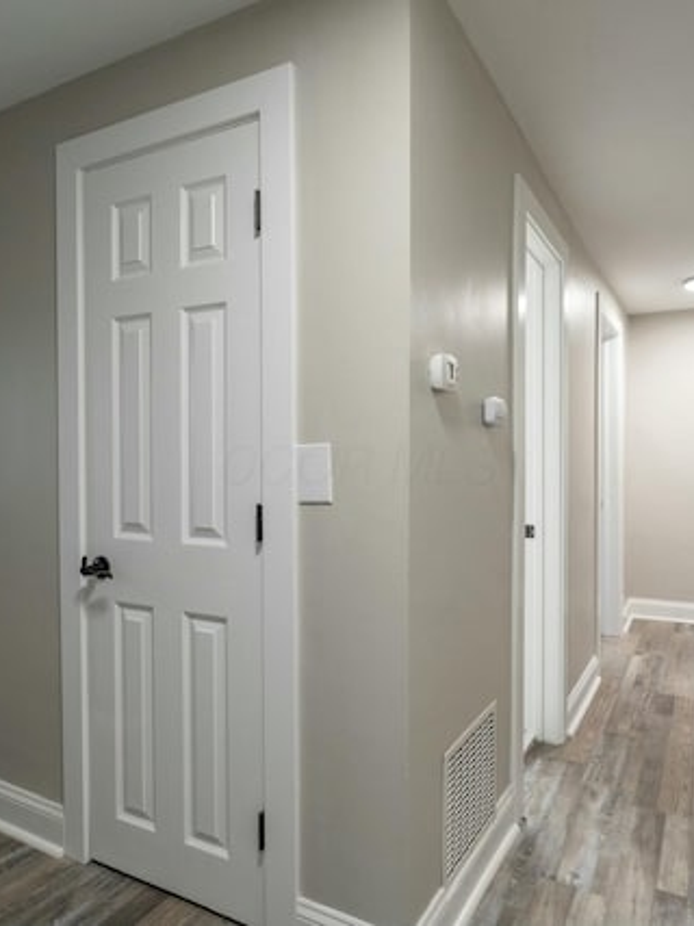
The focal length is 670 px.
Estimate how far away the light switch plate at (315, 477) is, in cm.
160.7
